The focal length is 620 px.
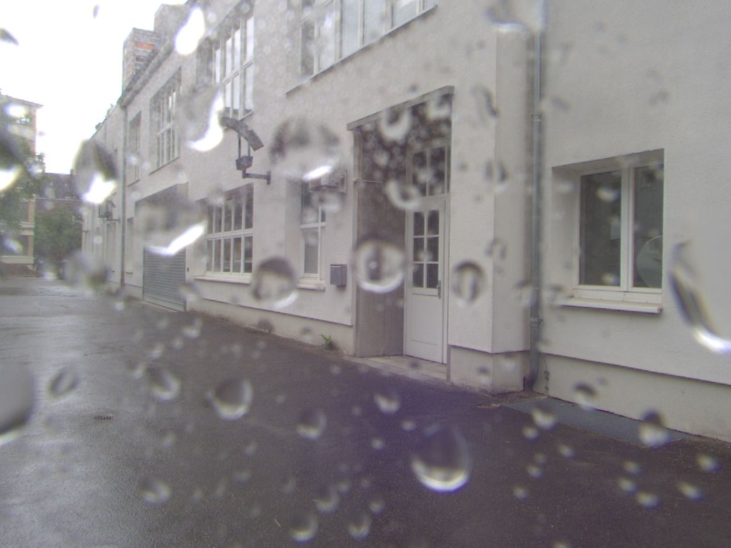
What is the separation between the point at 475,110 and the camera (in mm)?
7304

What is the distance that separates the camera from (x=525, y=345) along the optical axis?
7286mm

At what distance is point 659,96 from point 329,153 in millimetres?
5587

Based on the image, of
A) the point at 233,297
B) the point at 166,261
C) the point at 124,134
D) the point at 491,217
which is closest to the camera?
the point at 491,217

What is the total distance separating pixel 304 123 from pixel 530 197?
5313mm

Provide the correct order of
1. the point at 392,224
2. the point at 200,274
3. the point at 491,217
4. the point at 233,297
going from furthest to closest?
the point at 200,274 > the point at 233,297 > the point at 392,224 > the point at 491,217

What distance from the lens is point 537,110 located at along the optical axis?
706 centimetres

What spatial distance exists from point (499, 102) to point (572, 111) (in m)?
0.79

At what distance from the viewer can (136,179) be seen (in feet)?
89.8

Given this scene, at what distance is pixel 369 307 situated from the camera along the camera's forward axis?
32.0 ft

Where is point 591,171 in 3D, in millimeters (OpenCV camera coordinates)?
(2539, -1114, 7093)

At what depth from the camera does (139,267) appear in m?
24.8

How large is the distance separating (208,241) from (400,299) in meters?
9.47

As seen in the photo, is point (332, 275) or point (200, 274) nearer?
point (332, 275)

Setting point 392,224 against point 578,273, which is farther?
point 392,224

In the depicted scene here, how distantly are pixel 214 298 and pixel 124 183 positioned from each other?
14449mm

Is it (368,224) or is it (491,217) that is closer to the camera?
(491,217)

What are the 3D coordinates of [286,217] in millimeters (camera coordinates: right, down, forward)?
(-1550, -1059, 12048)

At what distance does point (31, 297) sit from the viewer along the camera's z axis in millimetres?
23370

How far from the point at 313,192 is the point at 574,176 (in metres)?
6.12

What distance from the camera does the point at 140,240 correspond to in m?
24.9

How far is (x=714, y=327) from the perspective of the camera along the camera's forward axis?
219 inches

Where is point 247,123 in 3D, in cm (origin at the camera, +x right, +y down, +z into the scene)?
(-271, -333, 1396)
